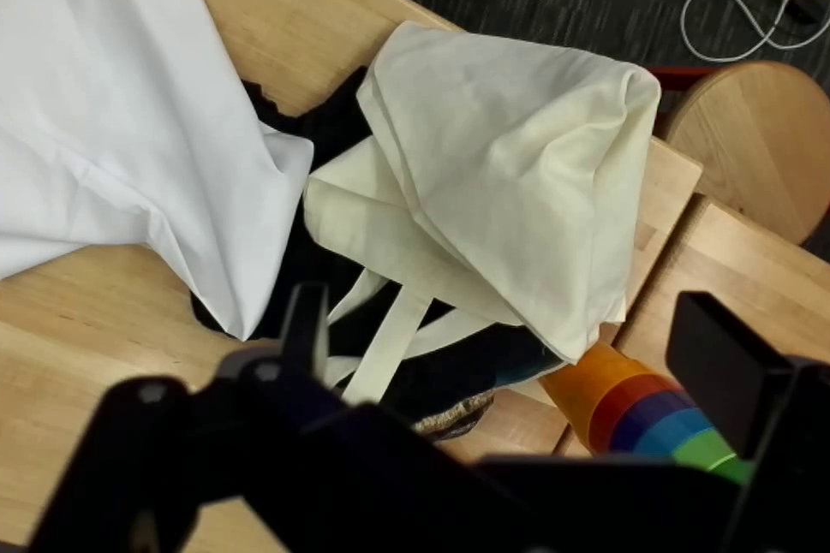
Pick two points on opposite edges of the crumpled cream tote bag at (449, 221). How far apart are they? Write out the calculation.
Real size ~ 22.6 cm
Opposite edges: (304, 198), (632, 251)
Size in pixels = sqrt((632 - 304)**2 + (251 - 198)**2) = 332 px
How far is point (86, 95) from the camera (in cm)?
49.6
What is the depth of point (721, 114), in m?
0.958
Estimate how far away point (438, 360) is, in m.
0.461
